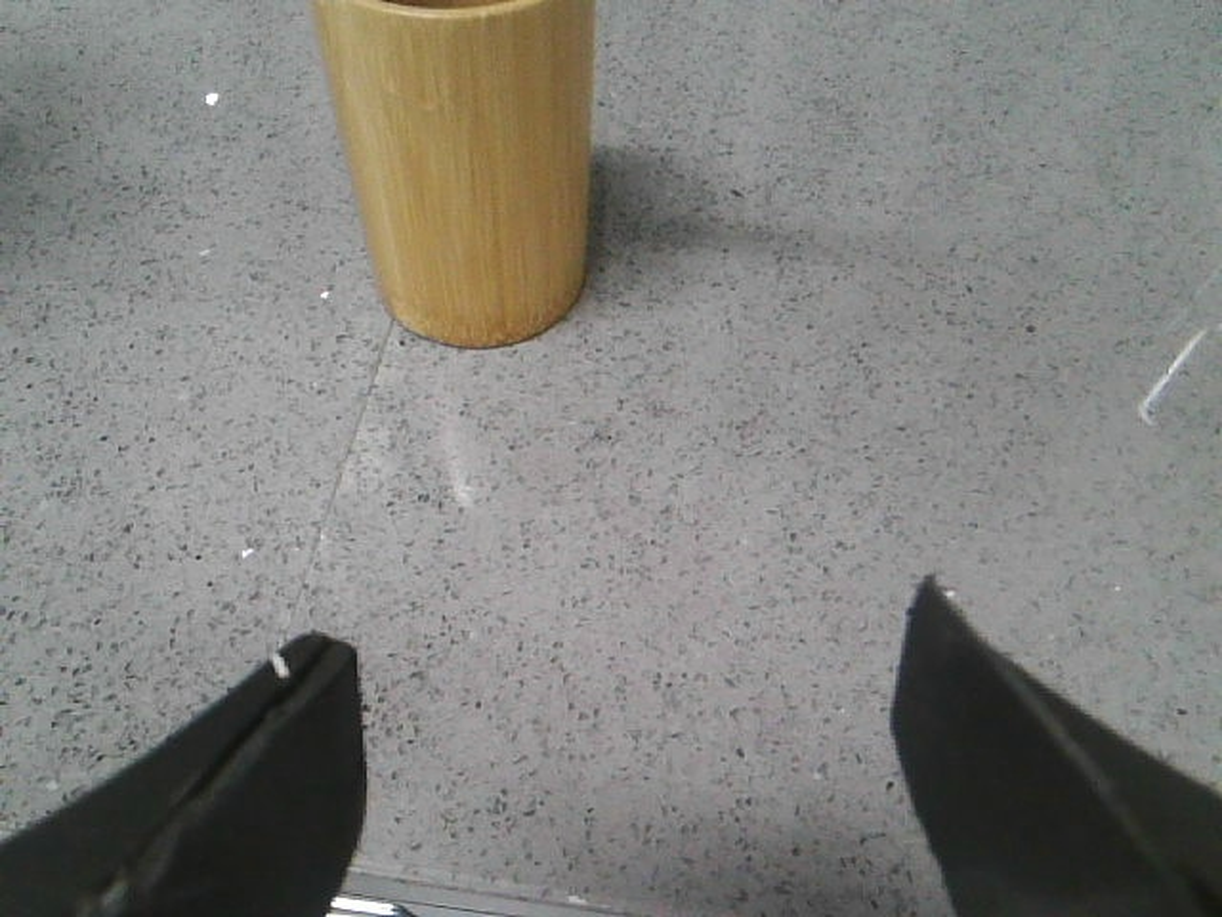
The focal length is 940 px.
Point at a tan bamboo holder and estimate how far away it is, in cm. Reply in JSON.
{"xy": [461, 96], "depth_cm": 25.5}
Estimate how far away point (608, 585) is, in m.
0.293
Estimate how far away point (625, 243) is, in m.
0.375
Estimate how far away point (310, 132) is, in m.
0.406
